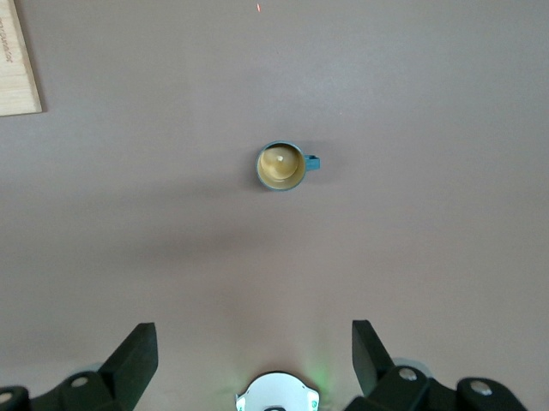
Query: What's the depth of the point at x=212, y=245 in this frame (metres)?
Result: 0.666 metres
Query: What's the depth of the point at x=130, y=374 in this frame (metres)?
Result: 0.123 metres
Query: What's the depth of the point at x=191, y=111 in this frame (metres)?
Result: 0.605 metres
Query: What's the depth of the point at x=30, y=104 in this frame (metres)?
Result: 0.599 metres
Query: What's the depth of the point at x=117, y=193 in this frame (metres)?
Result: 0.641 metres
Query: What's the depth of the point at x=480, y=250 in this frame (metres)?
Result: 0.667 metres
